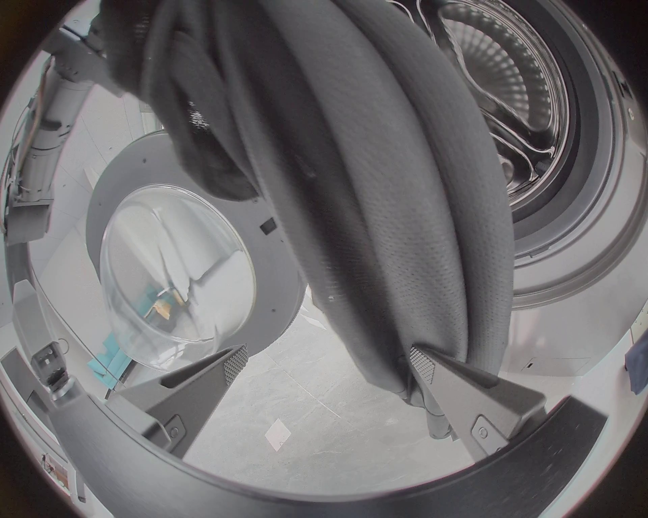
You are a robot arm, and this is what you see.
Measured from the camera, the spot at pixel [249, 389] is 53.9 centimeters away.
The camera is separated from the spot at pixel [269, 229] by 23.1 centimeters.
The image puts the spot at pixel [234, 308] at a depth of 25.9 centimeters.
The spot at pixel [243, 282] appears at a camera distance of 25.1 centimeters.
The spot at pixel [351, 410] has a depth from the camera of 34.1 centimeters.
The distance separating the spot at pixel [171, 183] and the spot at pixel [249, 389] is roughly 70.4 centimeters.
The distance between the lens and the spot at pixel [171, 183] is 18.0 centimeters.
